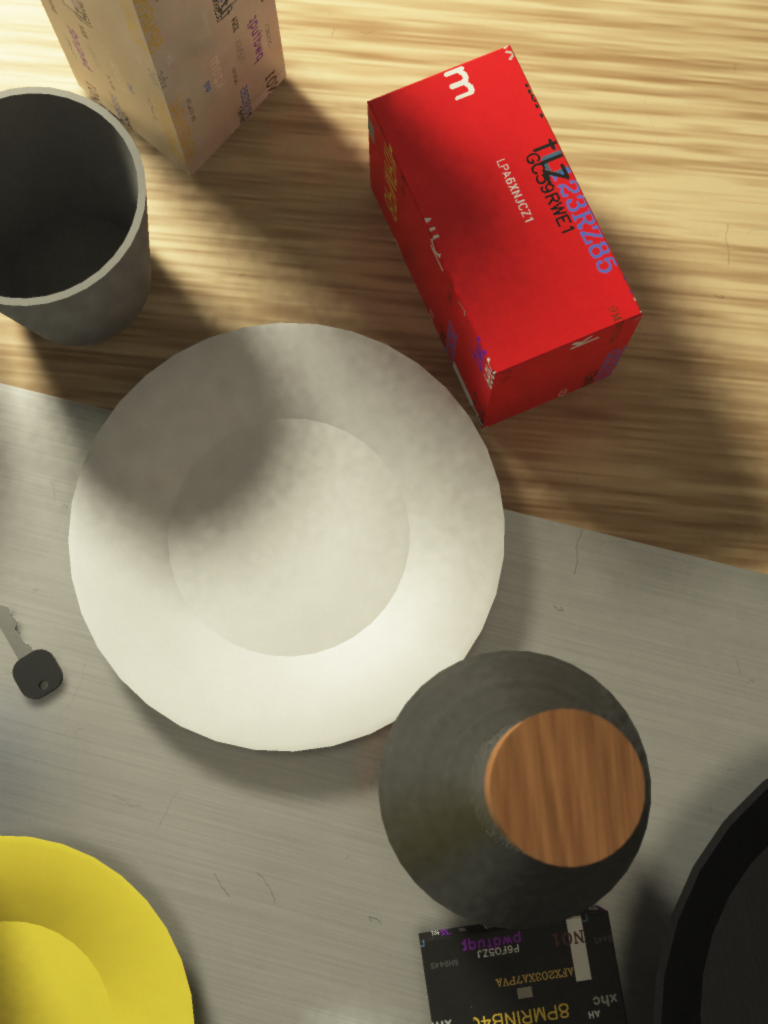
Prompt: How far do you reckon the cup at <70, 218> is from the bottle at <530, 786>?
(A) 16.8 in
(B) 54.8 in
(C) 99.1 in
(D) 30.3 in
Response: (A)

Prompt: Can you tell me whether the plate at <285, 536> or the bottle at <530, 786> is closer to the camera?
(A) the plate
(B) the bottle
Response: (B)

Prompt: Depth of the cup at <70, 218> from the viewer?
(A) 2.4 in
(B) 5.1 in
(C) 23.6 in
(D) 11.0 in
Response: (C)

